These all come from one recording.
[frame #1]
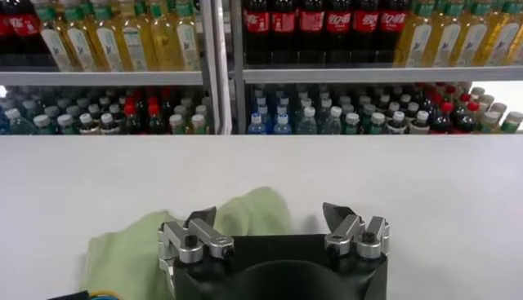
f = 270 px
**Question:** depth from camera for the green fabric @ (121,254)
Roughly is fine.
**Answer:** Roughly 191 mm

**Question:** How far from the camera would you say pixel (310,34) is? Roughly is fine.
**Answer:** Roughly 714 mm

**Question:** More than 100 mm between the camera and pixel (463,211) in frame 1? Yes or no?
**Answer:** Yes

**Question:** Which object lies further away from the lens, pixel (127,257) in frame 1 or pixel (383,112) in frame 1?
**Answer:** Pixel (383,112) in frame 1

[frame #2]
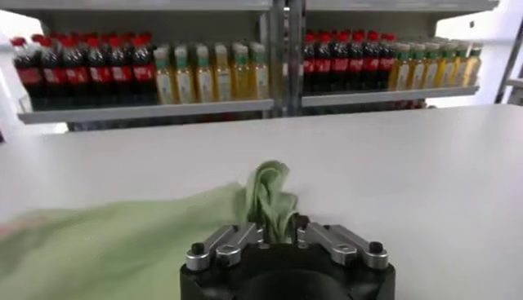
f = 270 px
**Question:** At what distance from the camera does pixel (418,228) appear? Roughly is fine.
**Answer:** Roughly 280 mm

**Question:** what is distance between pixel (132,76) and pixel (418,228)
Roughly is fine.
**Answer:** Roughly 983 mm

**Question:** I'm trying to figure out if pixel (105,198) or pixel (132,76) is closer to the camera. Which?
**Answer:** Pixel (105,198)

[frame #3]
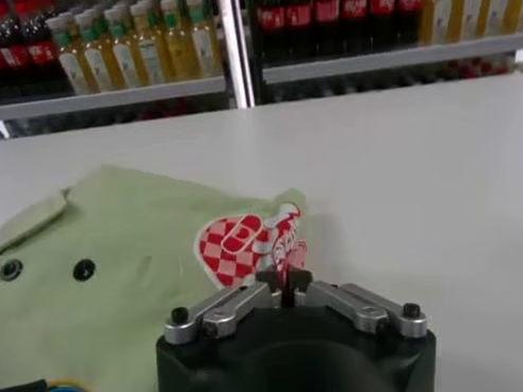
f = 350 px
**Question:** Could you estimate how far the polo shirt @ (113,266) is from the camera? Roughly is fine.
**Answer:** Roughly 267 mm

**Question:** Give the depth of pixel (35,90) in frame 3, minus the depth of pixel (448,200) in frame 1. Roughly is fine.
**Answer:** 770 mm

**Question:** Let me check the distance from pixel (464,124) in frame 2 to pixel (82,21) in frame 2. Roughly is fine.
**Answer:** Roughly 1402 mm

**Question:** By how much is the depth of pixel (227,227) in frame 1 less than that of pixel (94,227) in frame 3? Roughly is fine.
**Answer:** 94 mm

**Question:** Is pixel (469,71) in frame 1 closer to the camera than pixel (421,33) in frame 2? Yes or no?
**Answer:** Yes

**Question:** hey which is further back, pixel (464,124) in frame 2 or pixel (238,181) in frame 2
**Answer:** Pixel (464,124) in frame 2

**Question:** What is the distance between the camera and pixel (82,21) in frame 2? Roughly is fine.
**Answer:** Roughly 1126 mm

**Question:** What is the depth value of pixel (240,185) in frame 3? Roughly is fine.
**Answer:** Roughly 349 mm

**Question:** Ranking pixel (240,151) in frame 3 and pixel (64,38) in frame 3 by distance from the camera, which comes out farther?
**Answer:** Pixel (64,38) in frame 3

